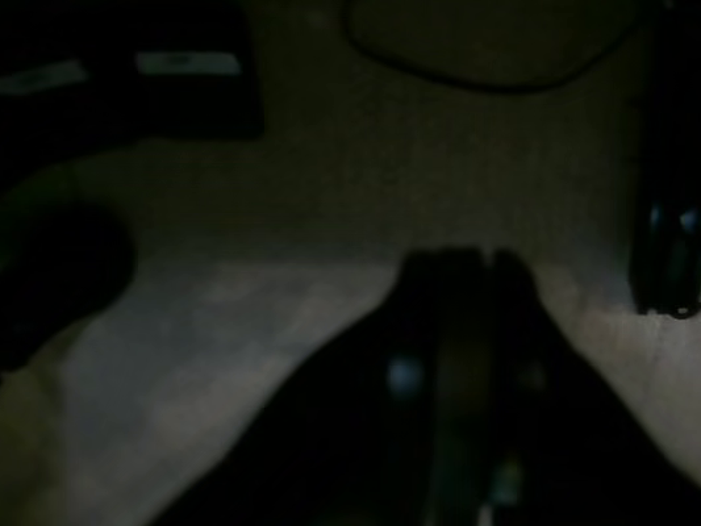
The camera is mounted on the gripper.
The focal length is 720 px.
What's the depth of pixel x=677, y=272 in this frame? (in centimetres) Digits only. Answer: 55
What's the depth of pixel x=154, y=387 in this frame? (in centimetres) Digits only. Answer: 79
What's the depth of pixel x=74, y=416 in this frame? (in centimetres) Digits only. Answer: 83
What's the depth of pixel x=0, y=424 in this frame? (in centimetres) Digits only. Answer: 86
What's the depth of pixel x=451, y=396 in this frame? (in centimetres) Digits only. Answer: 8
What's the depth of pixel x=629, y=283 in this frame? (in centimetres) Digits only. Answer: 61
